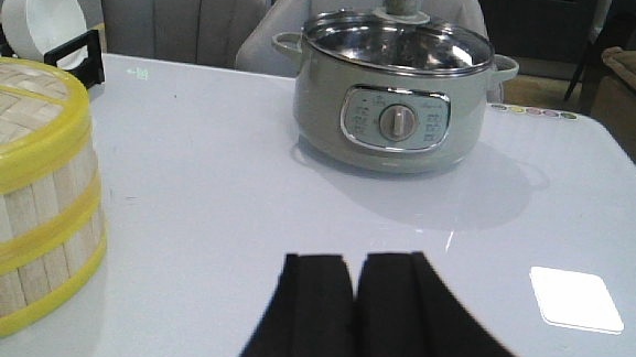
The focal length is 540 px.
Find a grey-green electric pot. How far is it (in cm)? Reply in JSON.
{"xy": [390, 96], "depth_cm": 57.6}
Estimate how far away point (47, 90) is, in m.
0.428
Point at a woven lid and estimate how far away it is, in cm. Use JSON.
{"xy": [45, 120], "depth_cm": 39.2}
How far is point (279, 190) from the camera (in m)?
0.600
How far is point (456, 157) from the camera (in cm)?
64.4
